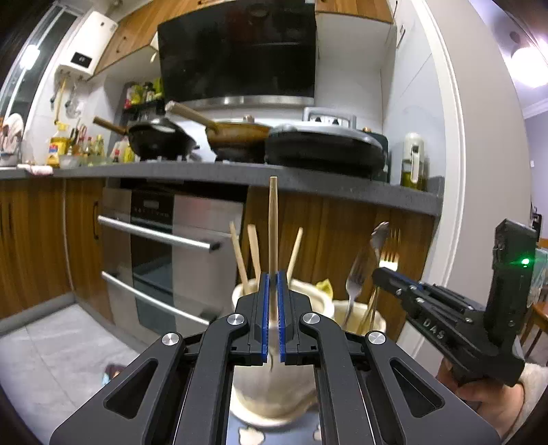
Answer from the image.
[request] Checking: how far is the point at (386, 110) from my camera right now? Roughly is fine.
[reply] I'd estimate 78 centimetres.
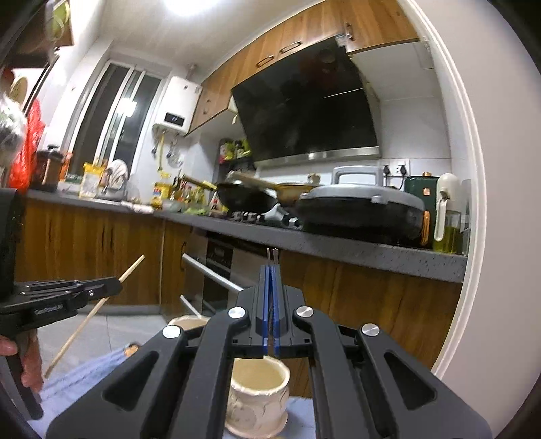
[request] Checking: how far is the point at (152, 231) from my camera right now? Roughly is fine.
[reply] I'd estimate 124 centimetres.
